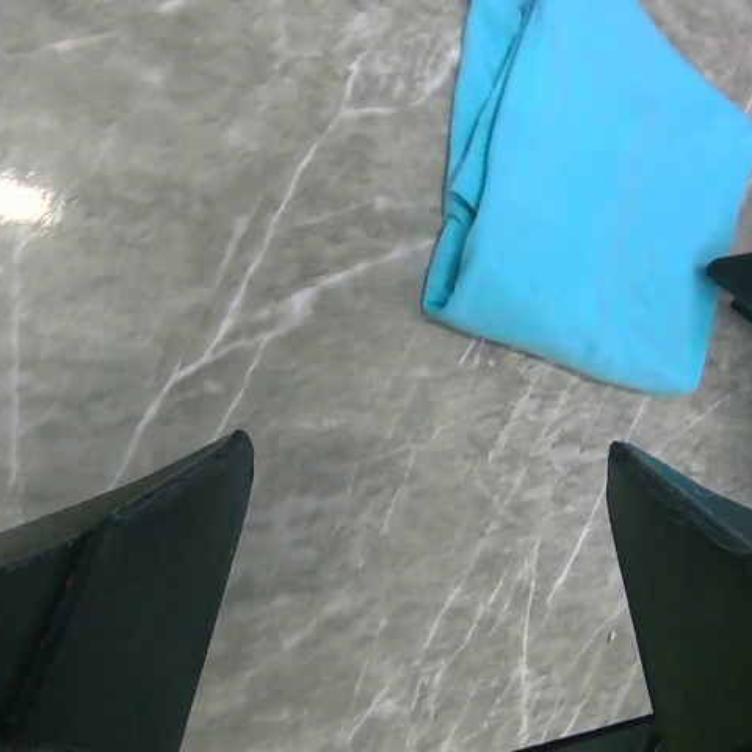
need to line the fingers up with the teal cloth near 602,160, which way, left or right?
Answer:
right
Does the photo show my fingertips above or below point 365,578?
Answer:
above
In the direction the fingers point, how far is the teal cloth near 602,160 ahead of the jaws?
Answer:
approx. 25.1 centimeters
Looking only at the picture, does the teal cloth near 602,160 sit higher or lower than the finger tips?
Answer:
higher
